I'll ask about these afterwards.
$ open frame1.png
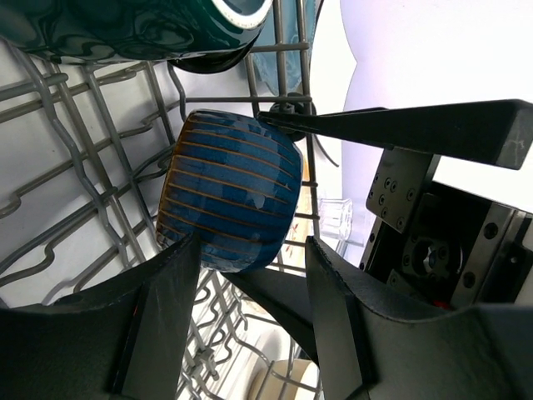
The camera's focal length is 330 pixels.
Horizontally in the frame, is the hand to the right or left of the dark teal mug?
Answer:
right
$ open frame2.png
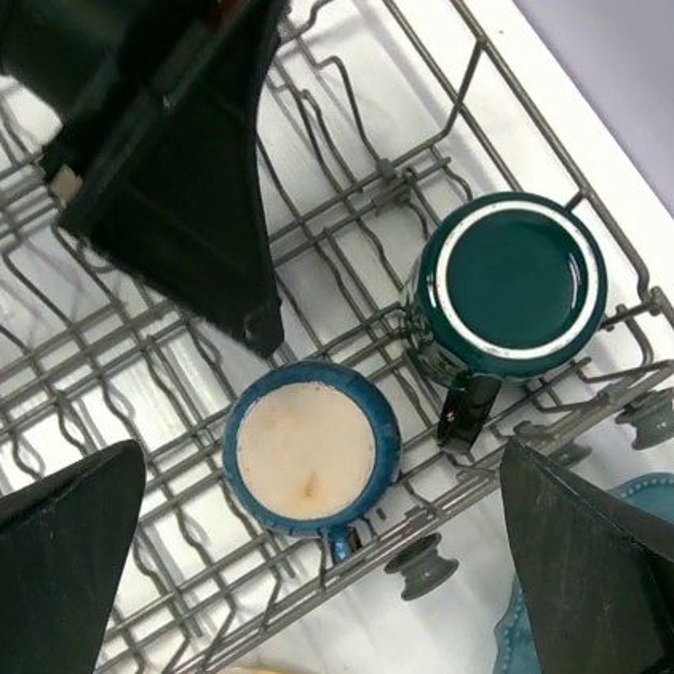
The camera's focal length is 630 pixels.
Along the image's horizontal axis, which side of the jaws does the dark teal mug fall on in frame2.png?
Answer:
right
